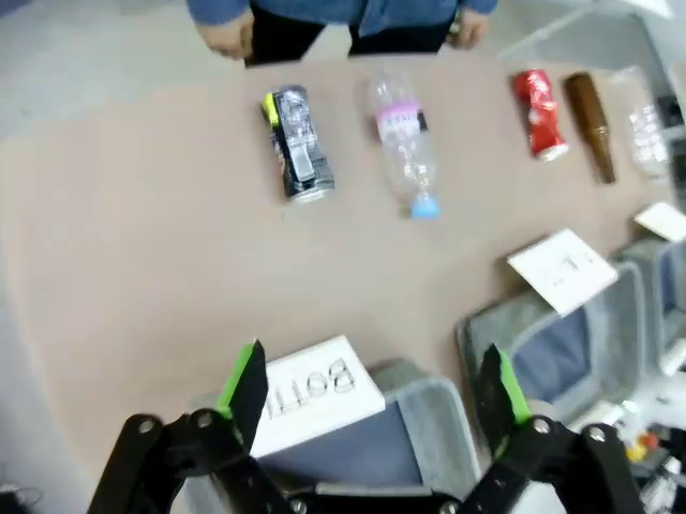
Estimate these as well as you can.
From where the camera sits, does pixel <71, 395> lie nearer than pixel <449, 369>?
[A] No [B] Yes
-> B
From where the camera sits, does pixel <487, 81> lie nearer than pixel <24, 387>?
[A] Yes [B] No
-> B
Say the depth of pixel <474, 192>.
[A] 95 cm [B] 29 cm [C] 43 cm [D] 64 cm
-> C
